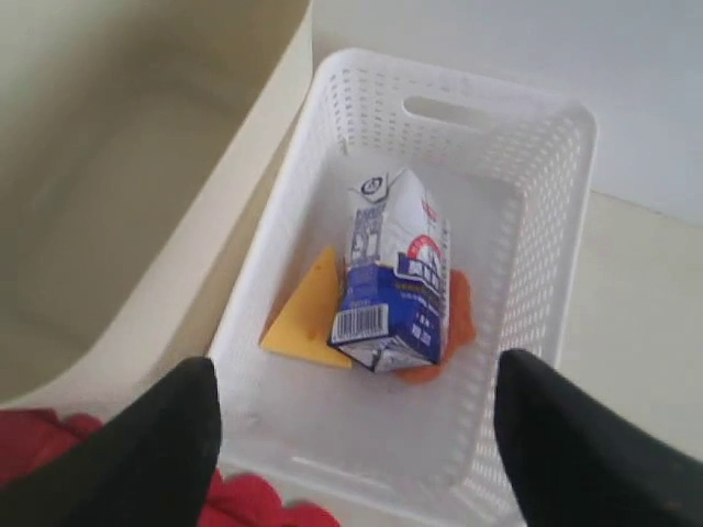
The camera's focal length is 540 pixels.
<question>To pan the camera from the orange toy located at 462,329 toward the yellow cheese wedge located at 299,334, which way should it turn, right or left?
A. right B. left</question>
<answer>B</answer>
<question>Suppose a calibration error shifted a marker from the orange toy located at 462,329 to the yellow cheese wedge located at 299,334. In which direction is the shift, left or right?
A. right B. left</question>
<answer>B</answer>
